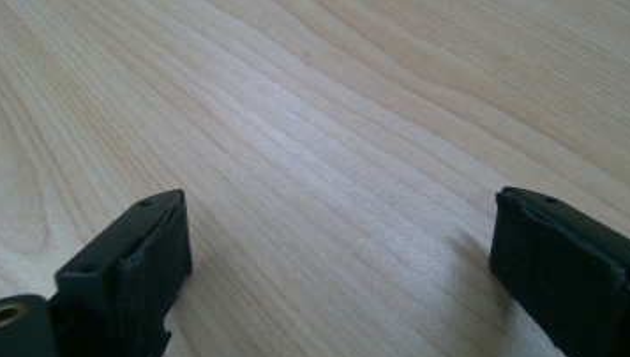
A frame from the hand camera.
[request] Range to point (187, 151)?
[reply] 118 mm
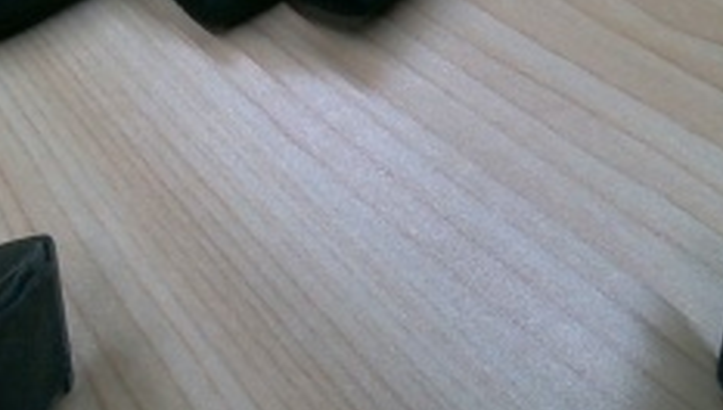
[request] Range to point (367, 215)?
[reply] 108 mm
